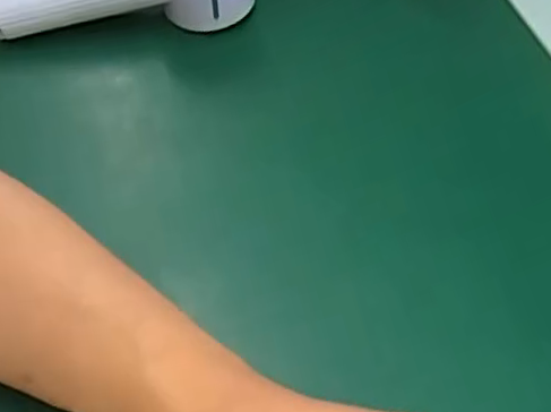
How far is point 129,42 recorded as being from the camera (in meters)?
0.452

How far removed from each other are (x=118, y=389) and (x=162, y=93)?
22.4 centimetres

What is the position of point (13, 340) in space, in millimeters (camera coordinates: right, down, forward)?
(-103, 53, 261)

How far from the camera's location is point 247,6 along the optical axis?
453 mm

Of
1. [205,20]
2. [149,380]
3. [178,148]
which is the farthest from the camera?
[205,20]

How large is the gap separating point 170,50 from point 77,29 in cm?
6.2

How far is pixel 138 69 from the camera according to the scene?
439mm

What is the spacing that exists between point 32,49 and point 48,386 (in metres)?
0.252

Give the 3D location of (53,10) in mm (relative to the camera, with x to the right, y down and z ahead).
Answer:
(-143, -126, 431)

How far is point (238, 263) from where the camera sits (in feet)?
1.441

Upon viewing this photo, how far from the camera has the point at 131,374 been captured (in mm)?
242

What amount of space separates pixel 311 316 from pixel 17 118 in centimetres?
22.7

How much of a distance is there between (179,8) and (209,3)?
2.0 cm

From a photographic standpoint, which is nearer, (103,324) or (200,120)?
(103,324)

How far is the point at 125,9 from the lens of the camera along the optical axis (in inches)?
17.25

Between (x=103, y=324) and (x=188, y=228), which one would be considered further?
(x=188, y=228)

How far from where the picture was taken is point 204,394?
0.803 ft

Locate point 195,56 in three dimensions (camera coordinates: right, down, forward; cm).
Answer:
(-5.3, -9.8, 45.2)

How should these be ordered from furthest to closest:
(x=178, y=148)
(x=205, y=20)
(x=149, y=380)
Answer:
(x=205, y=20), (x=178, y=148), (x=149, y=380)

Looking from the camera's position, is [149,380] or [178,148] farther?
[178,148]

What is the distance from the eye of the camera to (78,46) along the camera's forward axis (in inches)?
17.25

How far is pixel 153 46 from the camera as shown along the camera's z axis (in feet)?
1.489

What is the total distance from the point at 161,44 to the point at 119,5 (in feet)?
0.127
